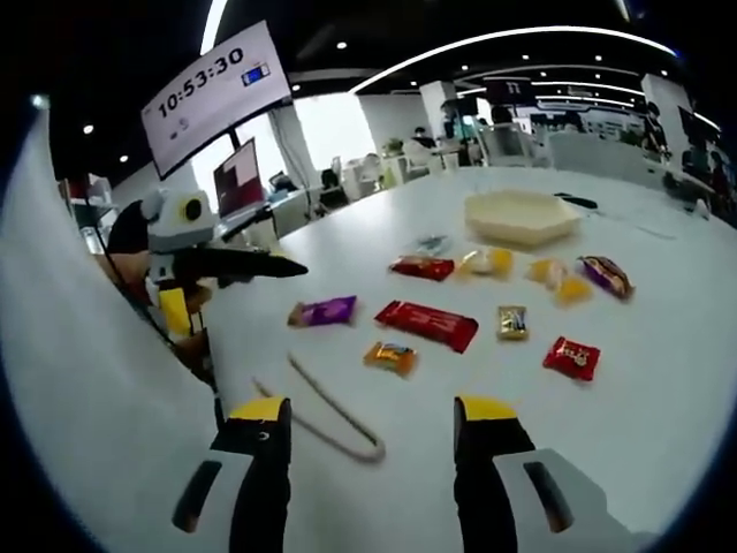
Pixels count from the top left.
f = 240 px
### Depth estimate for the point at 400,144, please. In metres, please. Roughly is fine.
about 3.68m

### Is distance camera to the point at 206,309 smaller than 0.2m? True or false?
false

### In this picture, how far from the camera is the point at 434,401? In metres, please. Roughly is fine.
about 0.16m

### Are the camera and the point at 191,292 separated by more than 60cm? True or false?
false

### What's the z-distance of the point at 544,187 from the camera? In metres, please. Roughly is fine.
about 0.52m

